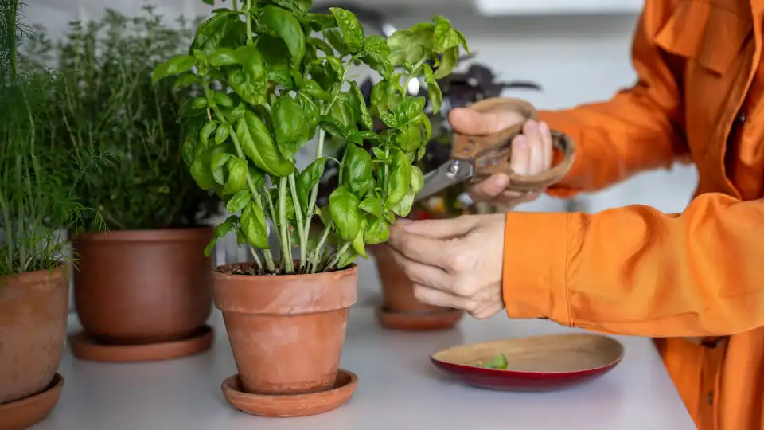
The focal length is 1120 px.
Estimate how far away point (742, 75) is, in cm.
114.4
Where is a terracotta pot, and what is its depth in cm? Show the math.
Pixel: (286, 327)
Edge pixels: (216, 305), (343, 342)
Apparent span = √((343 - 216)² + (342 - 305)²) = 132 px
True span ≈ 11.3 cm
Depth = focal length × true span / apparent span = 1120 × 11.3 / 132 = 95.9 cm
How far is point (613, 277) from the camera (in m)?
1.00
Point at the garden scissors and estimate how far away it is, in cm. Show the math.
Pixel: (495, 155)
Edge pixels: (425, 174), (571, 139)
Apparent span = √((571 - 425)² + (174 - 139)²) = 150 px
True span ≈ 16.4 cm
Depth = focal length × true span / apparent span = 1120 × 16.4 / 150 = 122.5 cm
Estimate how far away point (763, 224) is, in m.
0.98
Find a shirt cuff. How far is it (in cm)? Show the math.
Pixel: (536, 266)
Edge pixels: (533, 213), (539, 317)
Apparent span = √((539 - 533)² + (317 - 213)²) = 104 px
True span ≈ 9.4 cm
Depth = focal length × true span / apparent span = 1120 × 9.4 / 104 = 101.2 cm
